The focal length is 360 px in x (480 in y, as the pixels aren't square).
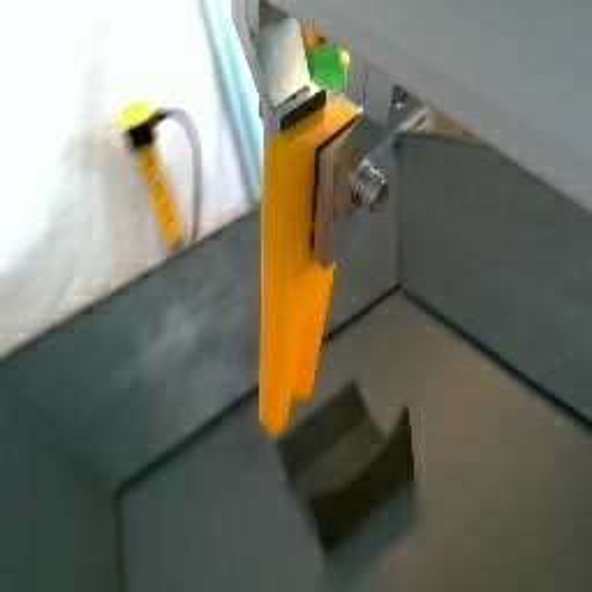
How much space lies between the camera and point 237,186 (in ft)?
2.274

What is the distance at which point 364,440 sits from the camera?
0.437 m

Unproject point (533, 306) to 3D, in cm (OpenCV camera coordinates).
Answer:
(30.1, 0.7, 44.3)

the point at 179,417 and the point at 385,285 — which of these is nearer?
the point at 179,417

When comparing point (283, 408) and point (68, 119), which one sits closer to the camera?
point (283, 408)

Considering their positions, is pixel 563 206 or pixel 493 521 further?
pixel 563 206

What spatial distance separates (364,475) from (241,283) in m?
0.313

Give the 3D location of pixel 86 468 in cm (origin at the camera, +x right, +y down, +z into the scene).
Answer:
(-27.6, 17.4, 48.9)

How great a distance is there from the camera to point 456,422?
1.402 feet

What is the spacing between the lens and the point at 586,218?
1.379ft

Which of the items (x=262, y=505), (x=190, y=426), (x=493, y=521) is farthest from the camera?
(x=190, y=426)

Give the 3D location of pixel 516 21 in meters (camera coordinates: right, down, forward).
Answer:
(0.039, -0.036, 0.062)

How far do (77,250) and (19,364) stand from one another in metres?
0.160

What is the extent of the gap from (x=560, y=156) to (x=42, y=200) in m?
0.664

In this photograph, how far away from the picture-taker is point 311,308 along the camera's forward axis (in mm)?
178

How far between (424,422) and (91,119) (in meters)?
0.588

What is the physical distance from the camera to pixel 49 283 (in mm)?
589

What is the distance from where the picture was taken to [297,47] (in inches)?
5.10

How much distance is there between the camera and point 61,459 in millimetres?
476

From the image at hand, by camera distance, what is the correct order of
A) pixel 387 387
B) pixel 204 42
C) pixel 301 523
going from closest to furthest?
pixel 301 523 → pixel 387 387 → pixel 204 42

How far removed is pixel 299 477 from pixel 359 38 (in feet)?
1.319

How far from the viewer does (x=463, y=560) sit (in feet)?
1.086

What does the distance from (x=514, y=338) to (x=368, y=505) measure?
9.76 inches
